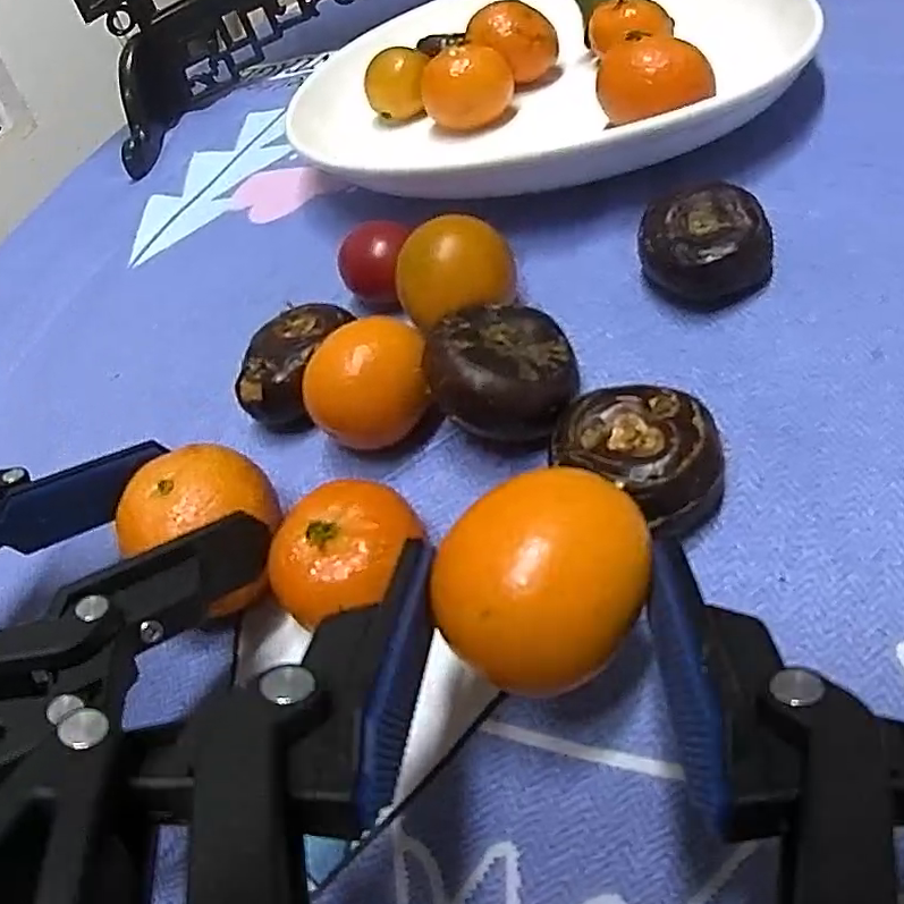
Operator: Does a tool sliding straight from the large orange near x=541, y=575 to the red tomato near x=371, y=247 move toward the image's left edge?
Robot: yes
Operator: If the gripper were lined up over the large orange near x=541, y=575 but meant to reach the red tomato near x=371, y=247, which way should it shift in the image, right or left?
Robot: left
Operator: With scissors working up from the picture's bottom, which of the large orange near x=541, y=575 or the red tomato near x=371, y=247 do they reach first?
Robot: the large orange
